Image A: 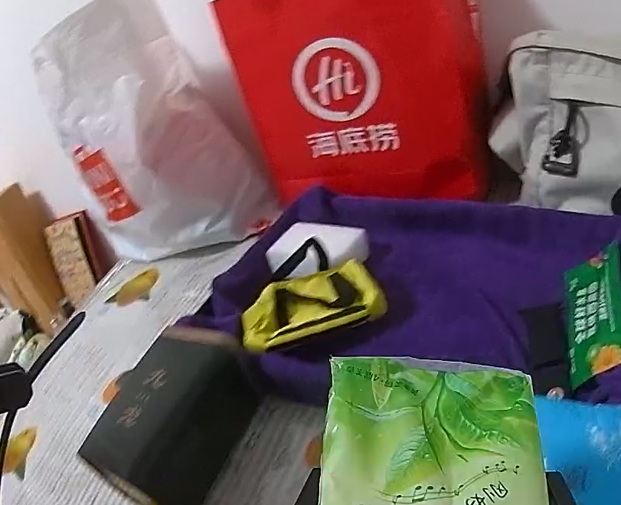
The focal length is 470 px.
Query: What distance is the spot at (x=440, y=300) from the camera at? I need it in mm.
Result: 355 mm.
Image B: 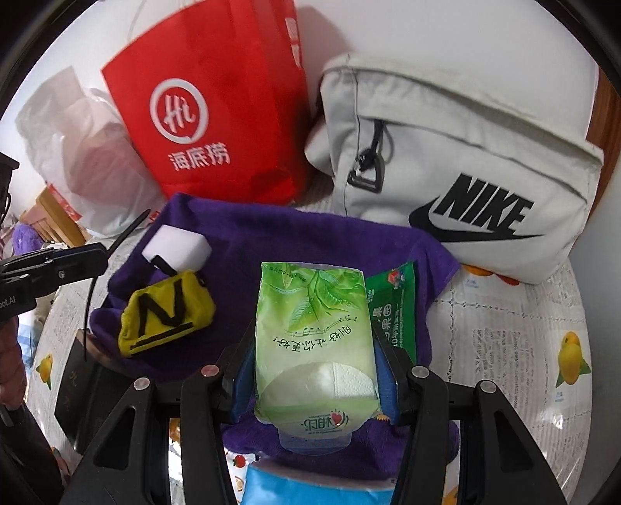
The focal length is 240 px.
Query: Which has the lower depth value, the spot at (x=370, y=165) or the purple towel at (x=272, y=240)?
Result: The spot at (x=370, y=165).
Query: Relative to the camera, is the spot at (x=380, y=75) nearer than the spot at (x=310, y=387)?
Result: No.
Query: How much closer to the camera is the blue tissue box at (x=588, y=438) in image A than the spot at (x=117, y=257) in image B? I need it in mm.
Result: 129 mm.
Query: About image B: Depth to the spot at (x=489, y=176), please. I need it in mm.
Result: 148 mm.
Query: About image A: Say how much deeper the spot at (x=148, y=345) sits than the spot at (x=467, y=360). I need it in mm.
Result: 163 mm.
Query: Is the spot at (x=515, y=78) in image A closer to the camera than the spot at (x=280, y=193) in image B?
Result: No.
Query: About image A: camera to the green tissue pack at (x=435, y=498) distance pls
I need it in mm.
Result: 83 mm.
